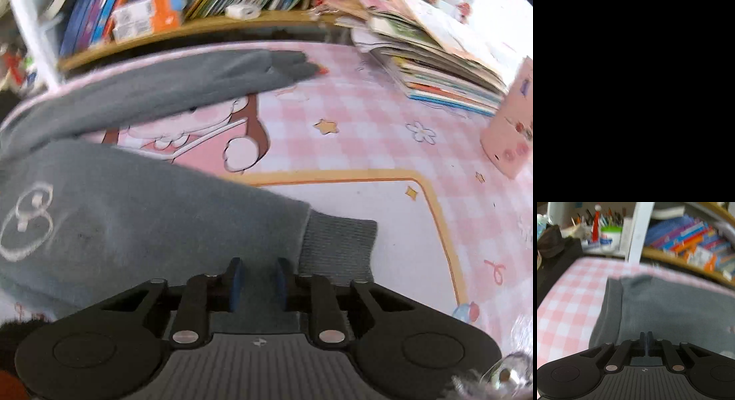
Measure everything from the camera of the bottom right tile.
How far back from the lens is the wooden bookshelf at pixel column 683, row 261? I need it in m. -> I'd estimate 0.396 m.
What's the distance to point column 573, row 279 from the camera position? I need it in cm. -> Close to 26.4 cm.
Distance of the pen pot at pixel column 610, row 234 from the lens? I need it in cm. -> 35.5 cm.
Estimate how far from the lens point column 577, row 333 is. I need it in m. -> Estimated at 0.171 m.
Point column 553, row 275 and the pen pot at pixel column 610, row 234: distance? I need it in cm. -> Approximately 23.9 cm.
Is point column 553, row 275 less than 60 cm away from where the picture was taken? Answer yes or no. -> Yes.
